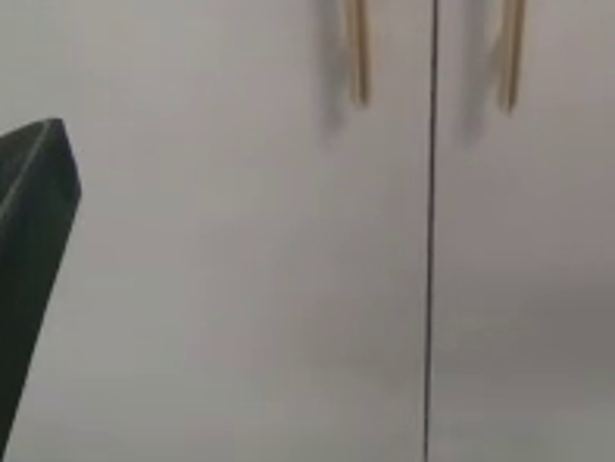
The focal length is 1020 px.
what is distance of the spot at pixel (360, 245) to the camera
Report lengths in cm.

64 centimeters

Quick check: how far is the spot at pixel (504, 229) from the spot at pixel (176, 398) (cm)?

30 centimeters

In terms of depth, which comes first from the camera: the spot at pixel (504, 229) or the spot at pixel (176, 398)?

the spot at pixel (504, 229)

